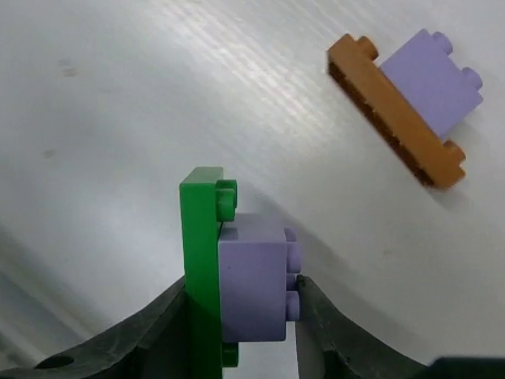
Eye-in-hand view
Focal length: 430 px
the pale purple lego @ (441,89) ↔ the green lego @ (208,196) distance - 9 centimetres.
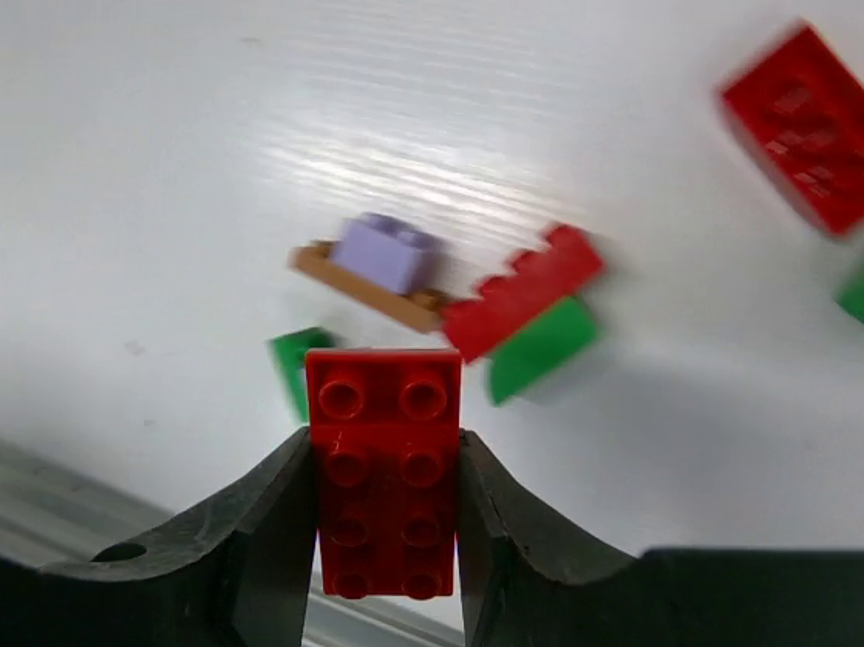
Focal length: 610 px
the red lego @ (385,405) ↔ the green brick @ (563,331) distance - 11 centimetres.
